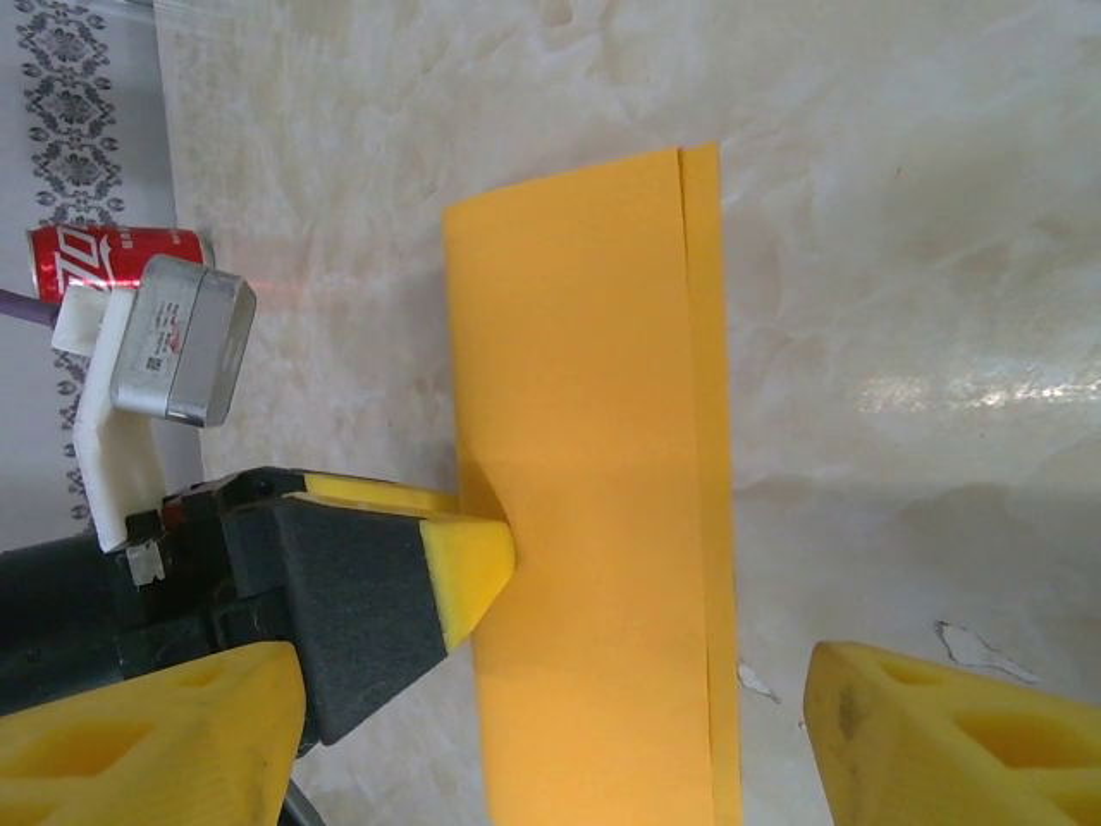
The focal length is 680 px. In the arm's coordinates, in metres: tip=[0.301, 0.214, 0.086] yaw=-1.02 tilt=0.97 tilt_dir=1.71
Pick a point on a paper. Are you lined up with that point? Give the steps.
Paper: pixel (587, 274)
Spot straight below the gripper: (848, 565)
Error right in the image ≈ -0.076 m
Error up in the image ≈ 0.064 m
Image right, in the arm's axes = (cos(yaw), sin(yaw)) = (cos(-1.02), sin(-1.02)) = (0.523, -0.852)
Image up, in the arm's axes = (-sin(yaw), cos(yaw)) = (0.852, 0.523)
Move = error right × image right + error up × image up = -0.076 × (0.523, -0.852) + 0.064 × (0.852, 0.523) = (0.015, 0.098) m
Goal = tip + move = (0.301, 0.214) + (0.015, 0.098) = (0.316, 0.312) m
Length of the move = √(0.015² + 0.098²) = 0.099 m
Lined up (within 0.02 m)? 0.099 ≥ 0.02, so no
